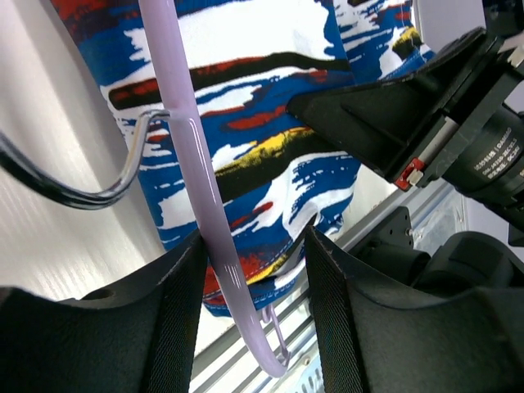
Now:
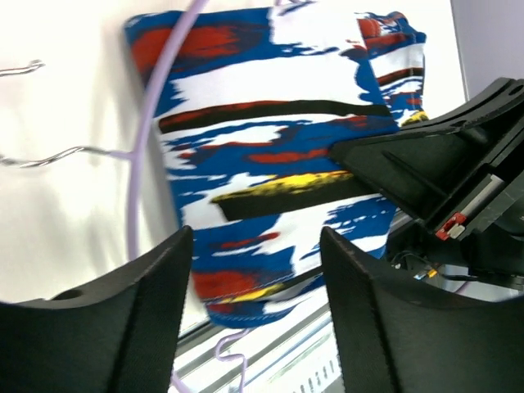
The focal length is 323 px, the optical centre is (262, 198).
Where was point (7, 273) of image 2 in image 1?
out of view
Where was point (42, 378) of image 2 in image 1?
on the gripper
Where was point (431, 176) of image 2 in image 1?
moved
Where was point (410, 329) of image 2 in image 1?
on the gripper
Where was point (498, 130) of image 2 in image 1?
moved
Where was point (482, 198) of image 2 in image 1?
moved
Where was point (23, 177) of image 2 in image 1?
out of view
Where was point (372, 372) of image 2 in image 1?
on the gripper
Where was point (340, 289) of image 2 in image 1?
on the gripper
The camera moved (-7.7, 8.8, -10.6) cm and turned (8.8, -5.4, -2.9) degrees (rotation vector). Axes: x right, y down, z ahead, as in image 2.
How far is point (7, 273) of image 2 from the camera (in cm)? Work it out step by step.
In image 1: out of view, so can't triangulate
Depth ~ 19.7 cm
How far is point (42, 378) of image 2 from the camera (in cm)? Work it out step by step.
In image 1: it moves with the camera, so can't triangulate
Depth ~ 5.3 cm
